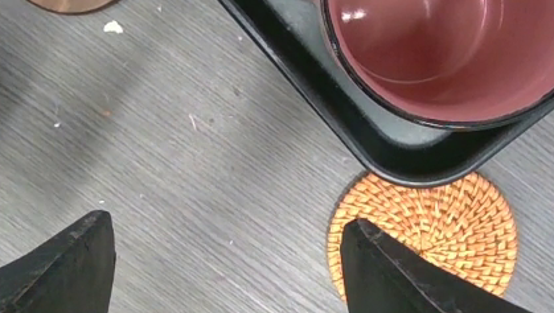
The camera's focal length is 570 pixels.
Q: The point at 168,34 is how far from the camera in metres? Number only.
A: 0.299
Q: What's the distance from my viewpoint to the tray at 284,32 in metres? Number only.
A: 0.291
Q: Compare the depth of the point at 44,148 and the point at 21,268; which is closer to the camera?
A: point at 21,268
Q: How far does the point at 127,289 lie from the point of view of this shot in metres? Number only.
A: 0.328
